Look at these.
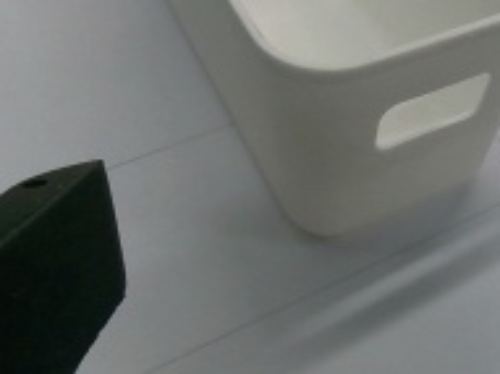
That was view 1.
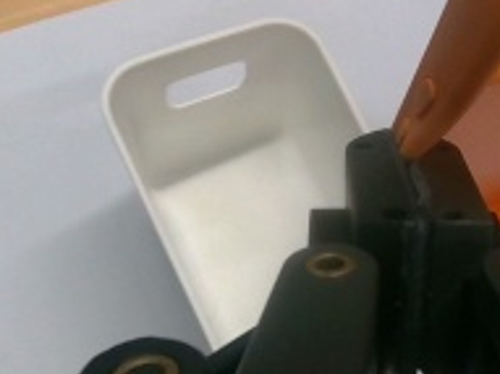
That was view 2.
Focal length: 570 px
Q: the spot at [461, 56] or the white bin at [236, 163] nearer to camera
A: The spot at [461, 56] is closer.
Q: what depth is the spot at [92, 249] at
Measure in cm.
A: Estimated at 31.6 cm.
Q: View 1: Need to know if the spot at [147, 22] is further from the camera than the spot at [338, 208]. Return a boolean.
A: True
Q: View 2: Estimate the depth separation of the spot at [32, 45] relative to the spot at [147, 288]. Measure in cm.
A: Estimated 5.4 cm.
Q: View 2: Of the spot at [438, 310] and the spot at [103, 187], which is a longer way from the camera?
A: Probably the spot at [103, 187].
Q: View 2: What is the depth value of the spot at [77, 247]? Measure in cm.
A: Somewhere near 31.7 cm.
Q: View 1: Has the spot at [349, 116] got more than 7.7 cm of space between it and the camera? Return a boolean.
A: True
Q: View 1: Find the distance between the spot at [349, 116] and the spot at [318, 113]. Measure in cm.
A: My estimate is 0.9 cm.
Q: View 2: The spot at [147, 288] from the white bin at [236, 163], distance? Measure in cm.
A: It comes to 8.5 cm.
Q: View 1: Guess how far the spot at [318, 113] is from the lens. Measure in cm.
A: 15.7 cm from the camera.
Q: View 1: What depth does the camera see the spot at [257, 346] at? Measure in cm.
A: I'd say 19.9 cm.
